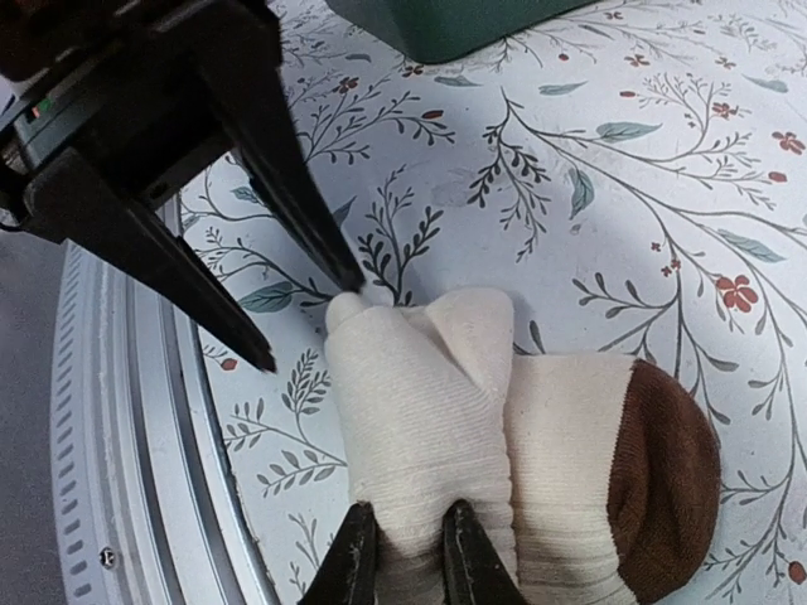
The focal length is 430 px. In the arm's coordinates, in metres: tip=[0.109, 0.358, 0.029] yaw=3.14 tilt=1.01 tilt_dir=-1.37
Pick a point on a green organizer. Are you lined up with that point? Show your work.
Green organizer: pixel (430, 30)
Spot straight below the gripper: (411, 519)
Error right in the image ≈ 0.019 m
Error up in the image ≈ 0.235 m
Image right, in the arm's axes = (cos(yaw), sin(yaw)) = (cos(3.14), sin(3.14)) = (-1.000, 0.002)
Image up, in the arm's axes = (-sin(yaw), cos(yaw)) = (-0.002, -1.000)
Move = error right × image right + error up × image up = 0.019 × (-1.000, 0.002) + 0.235 × (-0.002, -1.000) = (-0.019, -0.235) m
Goal = tip + move = (0.109, 0.358) + (-0.019, -0.235) = (0.090, 0.123) m
Length of the move = √((-0.019)² + (-0.235)²) = 0.236 m
Lined up (within 0.02 m)? 0.236 ≥ 0.02, so no
